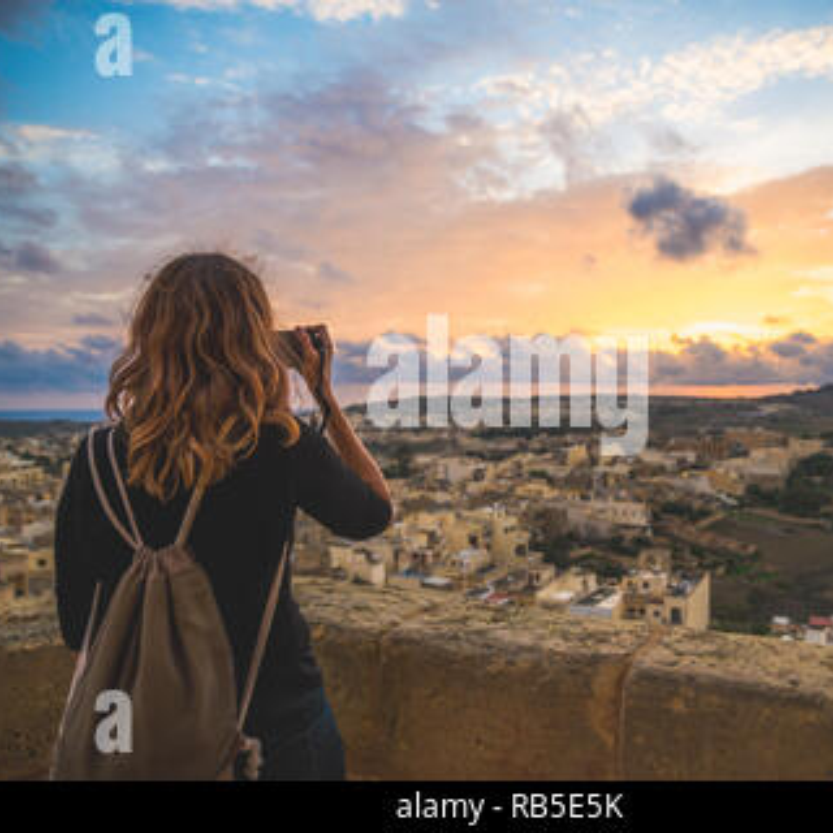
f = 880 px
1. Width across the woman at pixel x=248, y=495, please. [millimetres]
512 millimetres.
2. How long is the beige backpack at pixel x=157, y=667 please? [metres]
0.511 metres.
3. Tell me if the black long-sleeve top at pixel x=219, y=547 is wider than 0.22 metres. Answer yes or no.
Yes.
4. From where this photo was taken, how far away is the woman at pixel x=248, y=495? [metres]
1.380 metres.
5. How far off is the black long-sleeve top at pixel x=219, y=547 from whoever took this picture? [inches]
53.9 inches.
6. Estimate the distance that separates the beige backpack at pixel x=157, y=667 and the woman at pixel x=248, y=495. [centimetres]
27.9 centimetres.
